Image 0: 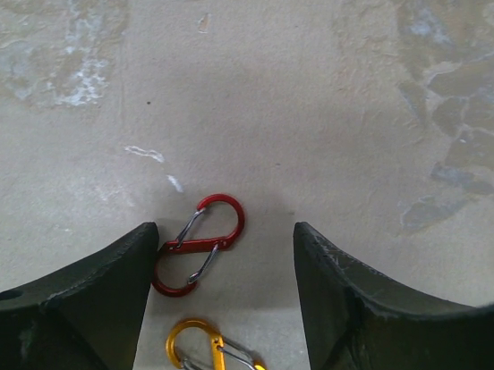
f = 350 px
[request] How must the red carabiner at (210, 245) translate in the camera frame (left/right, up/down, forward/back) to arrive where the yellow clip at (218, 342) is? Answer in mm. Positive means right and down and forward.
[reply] (3, 43, 0)
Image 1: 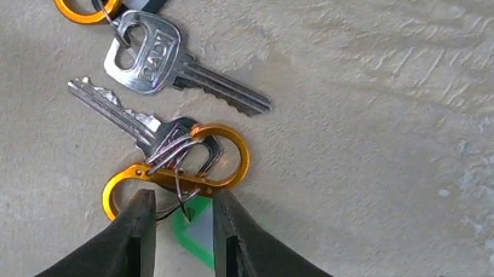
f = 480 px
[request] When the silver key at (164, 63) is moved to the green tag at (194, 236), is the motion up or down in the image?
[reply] down
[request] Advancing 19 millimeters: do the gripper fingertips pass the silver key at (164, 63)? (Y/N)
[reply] N
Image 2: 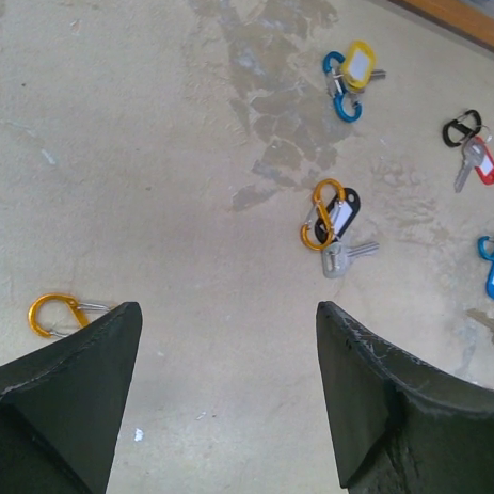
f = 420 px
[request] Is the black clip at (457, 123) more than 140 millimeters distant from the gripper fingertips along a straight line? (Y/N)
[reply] Y
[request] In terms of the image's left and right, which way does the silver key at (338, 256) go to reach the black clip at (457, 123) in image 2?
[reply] right
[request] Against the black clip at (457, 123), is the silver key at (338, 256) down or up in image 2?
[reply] down
